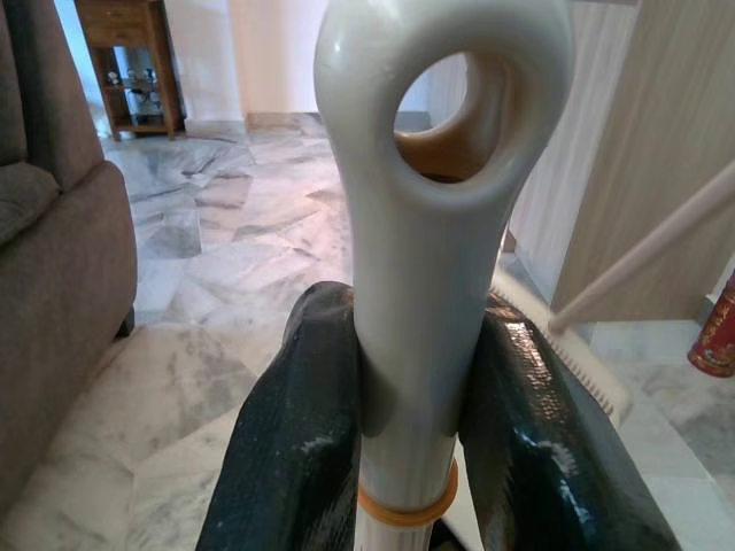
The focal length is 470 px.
Of the pair point column 79, row 521 and point column 555, row 366, the one farther out is point column 79, row 521.
In the depth comparison of point column 102, row 183 and point column 498, row 373, the closer one is point column 498, row 373.
From the viewpoint of this photo, point column 414, row 387 is 2.9 inches away.
The camera sees point column 38, row 212 at a depth of 31.1 inches.
